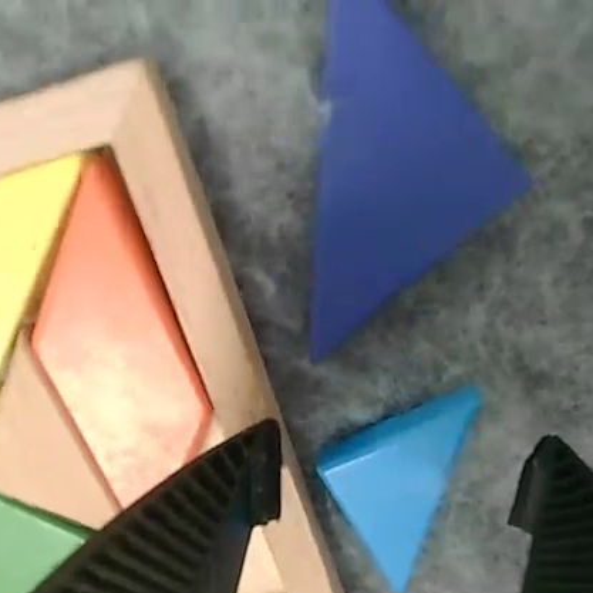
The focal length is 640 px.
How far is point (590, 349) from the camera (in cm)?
12.2
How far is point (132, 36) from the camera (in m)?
0.111
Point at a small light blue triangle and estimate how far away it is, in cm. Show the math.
Location: (401, 477)
Edge pixels: (329, 447), (445, 494)
Size in pixels = sqrt((445 - 329)^2 + (494 - 447)^2) = 125 px
True size: about 2.4 cm
Distance from the camera = focal length * true size / size in pixels = 640 * 2.4 / 125 = 12.3 cm
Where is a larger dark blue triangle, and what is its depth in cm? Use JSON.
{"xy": [401, 214], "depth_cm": 10.7}
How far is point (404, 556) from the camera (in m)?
0.130
